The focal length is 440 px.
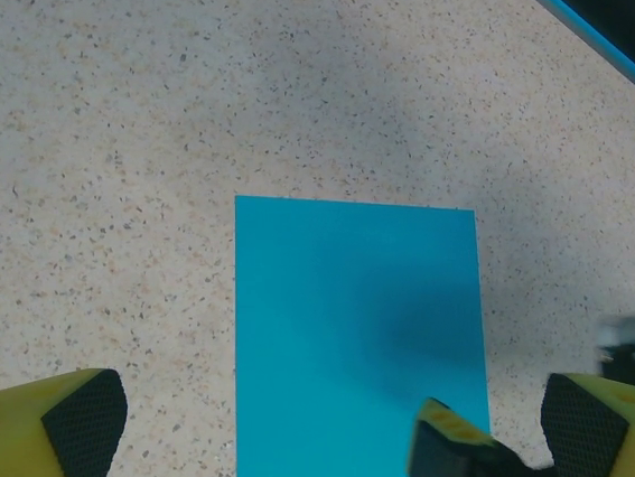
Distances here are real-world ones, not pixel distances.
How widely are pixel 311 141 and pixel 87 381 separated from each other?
235mm

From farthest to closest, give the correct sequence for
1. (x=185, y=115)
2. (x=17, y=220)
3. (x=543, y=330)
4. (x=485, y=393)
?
1. (x=543, y=330)
2. (x=485, y=393)
3. (x=185, y=115)
4. (x=17, y=220)

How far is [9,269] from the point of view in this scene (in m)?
0.22

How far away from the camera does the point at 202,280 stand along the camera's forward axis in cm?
25.6

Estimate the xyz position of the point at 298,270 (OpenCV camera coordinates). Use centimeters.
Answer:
(-1.2, 2.0, 27.9)

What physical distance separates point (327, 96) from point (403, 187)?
0.09 m

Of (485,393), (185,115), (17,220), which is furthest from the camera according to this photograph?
(485,393)

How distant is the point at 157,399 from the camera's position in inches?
9.39

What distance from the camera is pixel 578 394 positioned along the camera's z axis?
79 mm

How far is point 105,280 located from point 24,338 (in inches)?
1.80

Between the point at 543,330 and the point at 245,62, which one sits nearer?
the point at 245,62

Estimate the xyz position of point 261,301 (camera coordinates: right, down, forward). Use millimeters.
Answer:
(-34, 38, 268)

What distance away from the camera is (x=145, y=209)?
248 mm

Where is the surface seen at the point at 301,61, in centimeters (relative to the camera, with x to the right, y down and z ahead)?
(-1.1, -12.3, 29.9)

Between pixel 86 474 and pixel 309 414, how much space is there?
202 millimetres

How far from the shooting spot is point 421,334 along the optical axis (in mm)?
310

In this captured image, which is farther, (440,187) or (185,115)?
(440,187)

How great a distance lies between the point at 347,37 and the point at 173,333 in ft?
0.78

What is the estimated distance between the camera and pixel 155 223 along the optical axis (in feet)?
0.82

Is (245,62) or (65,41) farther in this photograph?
(245,62)

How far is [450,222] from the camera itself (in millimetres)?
333

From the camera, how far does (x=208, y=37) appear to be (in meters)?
0.28

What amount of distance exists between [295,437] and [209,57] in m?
0.24
